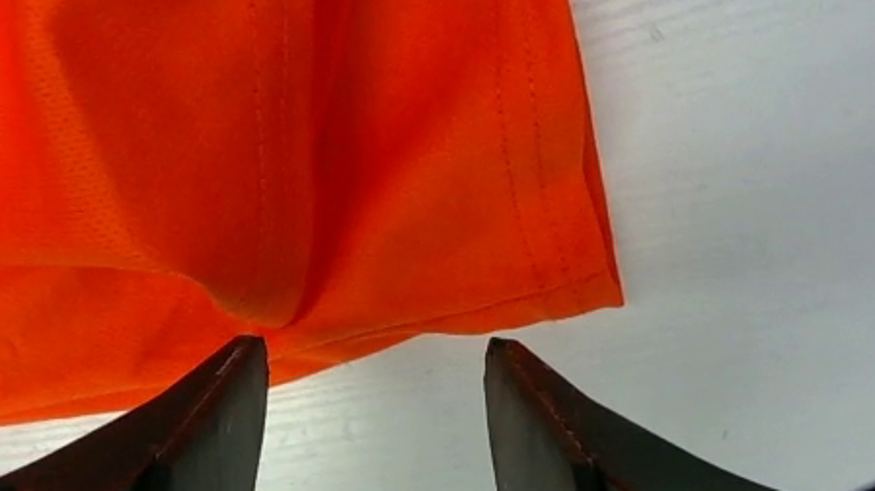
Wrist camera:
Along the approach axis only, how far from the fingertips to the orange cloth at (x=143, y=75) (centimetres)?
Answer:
around 2.5 centimetres
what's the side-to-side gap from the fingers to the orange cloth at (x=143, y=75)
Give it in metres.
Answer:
left 0.039 metres
